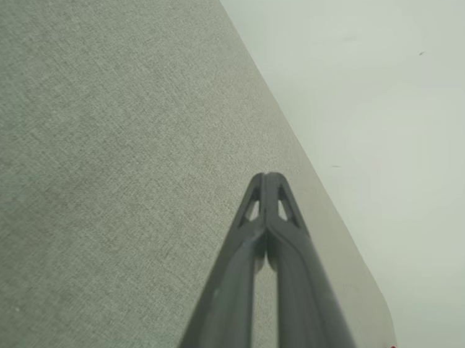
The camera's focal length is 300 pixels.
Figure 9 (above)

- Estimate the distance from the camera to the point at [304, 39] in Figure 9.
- 21.0 inches
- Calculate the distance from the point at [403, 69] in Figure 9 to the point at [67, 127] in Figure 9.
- 22.1 inches
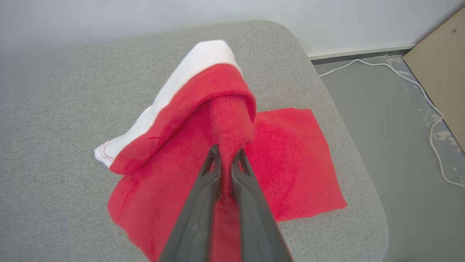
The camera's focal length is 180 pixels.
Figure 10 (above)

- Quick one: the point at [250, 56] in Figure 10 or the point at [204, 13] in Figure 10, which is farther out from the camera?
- the point at [204, 13] in Figure 10
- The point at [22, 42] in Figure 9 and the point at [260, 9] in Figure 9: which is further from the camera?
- the point at [260, 9] in Figure 9
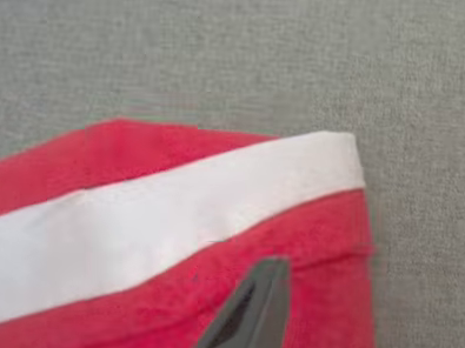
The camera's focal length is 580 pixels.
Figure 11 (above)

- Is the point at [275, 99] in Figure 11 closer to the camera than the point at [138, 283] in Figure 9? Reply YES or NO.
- NO
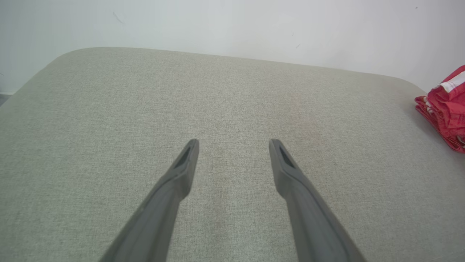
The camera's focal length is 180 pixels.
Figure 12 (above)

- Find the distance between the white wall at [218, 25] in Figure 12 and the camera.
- 21.1 inches
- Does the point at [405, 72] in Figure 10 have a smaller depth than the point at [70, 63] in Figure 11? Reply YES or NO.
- NO
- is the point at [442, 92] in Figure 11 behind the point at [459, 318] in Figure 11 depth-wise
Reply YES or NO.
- YES
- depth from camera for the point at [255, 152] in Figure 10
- 9.0 inches
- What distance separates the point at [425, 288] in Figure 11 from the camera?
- 7.3 inches
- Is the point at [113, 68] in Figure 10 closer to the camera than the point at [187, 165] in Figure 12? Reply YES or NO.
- NO
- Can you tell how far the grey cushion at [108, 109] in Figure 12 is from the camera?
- 9.8 inches
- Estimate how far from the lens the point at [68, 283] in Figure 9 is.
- 5.4 inches
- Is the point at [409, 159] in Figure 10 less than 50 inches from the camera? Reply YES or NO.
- YES
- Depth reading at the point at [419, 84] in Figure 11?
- 8.6 inches
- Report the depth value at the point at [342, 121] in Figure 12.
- 11.8 inches
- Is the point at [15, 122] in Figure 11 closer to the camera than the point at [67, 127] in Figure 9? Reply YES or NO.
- NO
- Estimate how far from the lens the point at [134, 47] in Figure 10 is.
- 12.2 inches
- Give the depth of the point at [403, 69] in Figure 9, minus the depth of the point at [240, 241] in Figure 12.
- 13.4 inches
